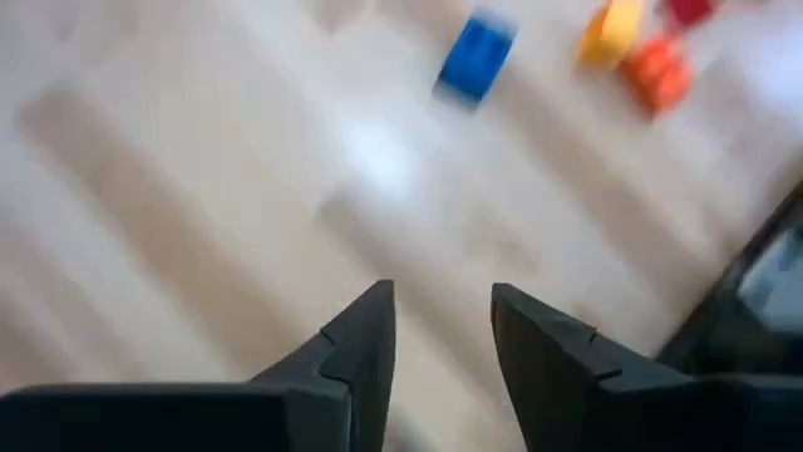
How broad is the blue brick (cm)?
3.1
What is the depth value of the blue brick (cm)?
24.6
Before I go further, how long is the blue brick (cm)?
4.5
